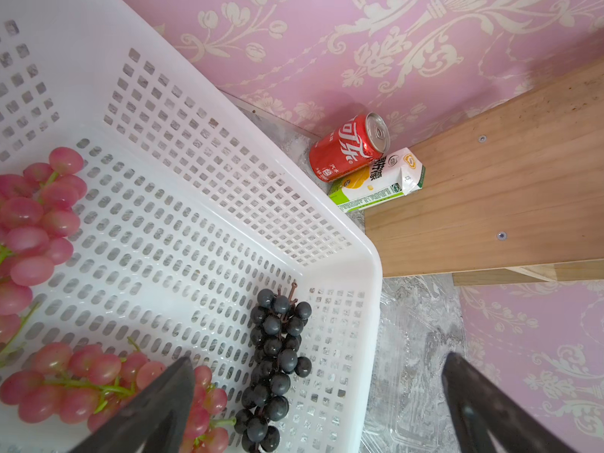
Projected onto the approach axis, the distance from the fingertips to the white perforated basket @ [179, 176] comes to 0.184 m.
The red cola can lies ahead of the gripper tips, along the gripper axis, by 0.290 m.
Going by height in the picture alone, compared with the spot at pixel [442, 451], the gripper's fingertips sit higher.
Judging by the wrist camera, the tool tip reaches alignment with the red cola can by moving up.
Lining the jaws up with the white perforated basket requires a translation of 0.139 m to the left and 0.012 m up.
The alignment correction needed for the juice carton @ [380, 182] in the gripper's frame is 0.085 m to the right and 0.025 m down.
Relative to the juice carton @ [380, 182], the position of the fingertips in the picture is lower.
